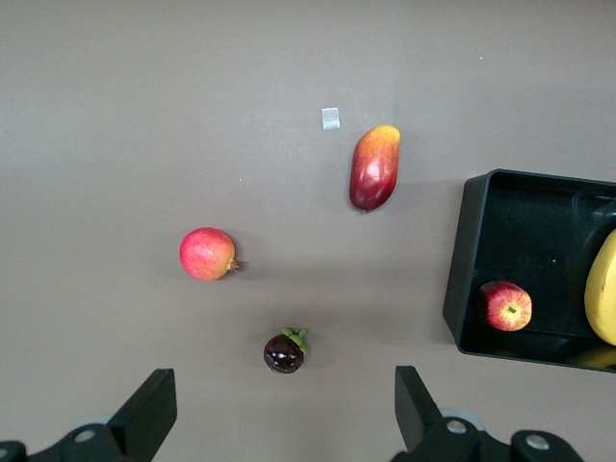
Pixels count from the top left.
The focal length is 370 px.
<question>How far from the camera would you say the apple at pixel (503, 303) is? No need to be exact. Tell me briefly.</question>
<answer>The depth is 0.51 meters.</answer>
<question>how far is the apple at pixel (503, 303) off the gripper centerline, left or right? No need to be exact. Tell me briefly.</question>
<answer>About 0.27 meters to the right, I think.</answer>
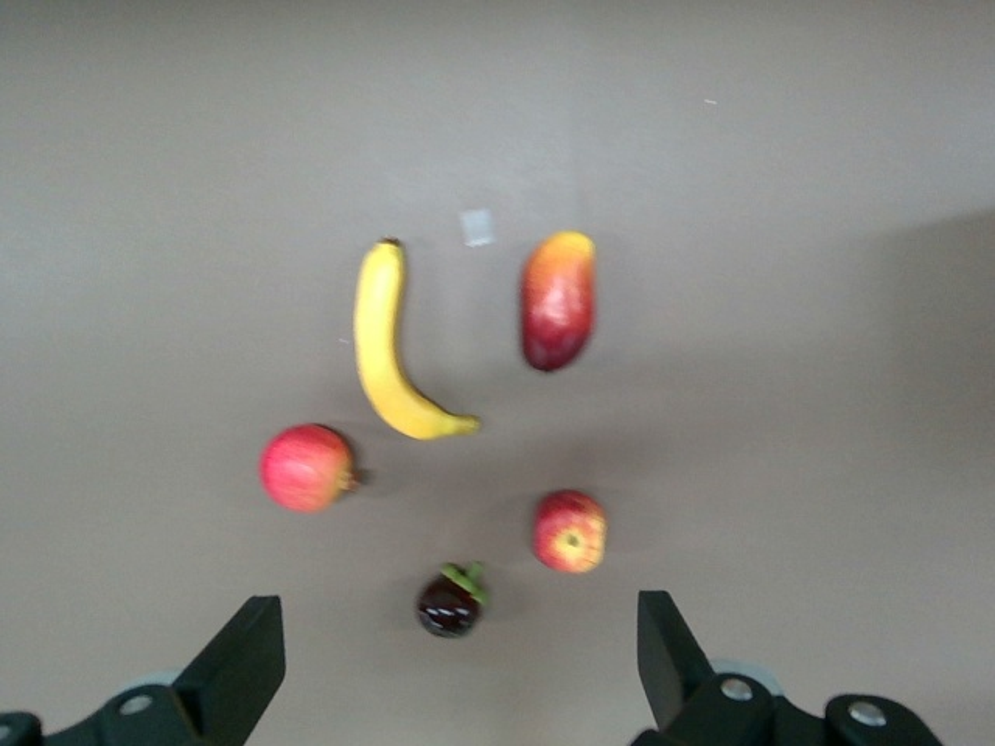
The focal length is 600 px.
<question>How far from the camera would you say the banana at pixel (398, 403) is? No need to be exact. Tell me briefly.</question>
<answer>The depth is 0.54 meters.</answer>
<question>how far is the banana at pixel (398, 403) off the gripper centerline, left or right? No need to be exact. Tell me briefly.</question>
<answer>About 0.08 meters to the left, I think.</answer>
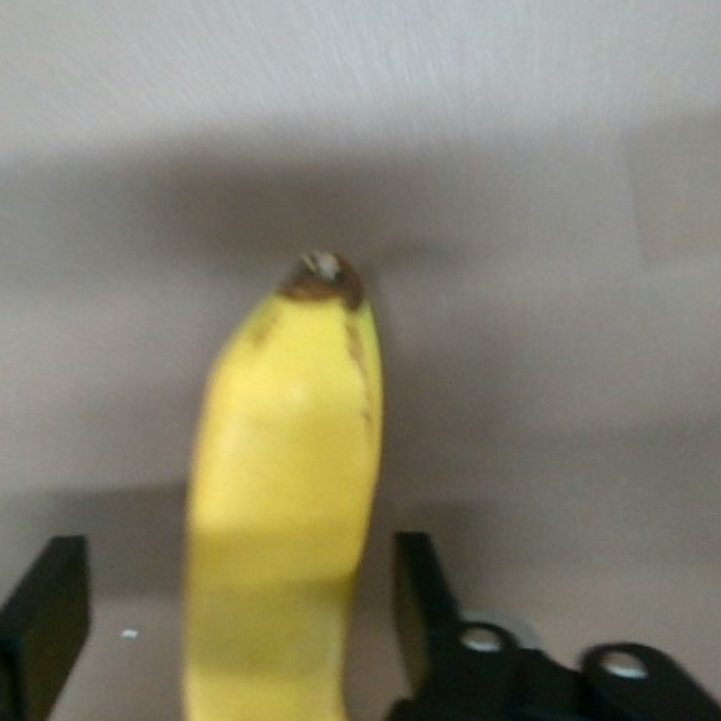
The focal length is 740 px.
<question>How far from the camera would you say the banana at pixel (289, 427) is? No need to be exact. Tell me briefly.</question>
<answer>The depth is 0.14 meters.</answer>
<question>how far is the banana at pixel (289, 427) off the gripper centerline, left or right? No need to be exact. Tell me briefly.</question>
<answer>About 0.01 meters to the right, I think.</answer>
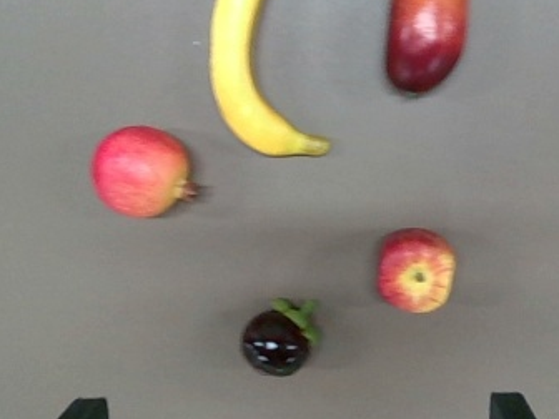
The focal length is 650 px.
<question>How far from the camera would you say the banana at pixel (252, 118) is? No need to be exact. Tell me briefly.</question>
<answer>The depth is 0.54 meters.</answer>
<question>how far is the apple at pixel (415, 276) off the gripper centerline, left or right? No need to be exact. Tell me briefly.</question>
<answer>About 0.07 meters to the right, I think.</answer>
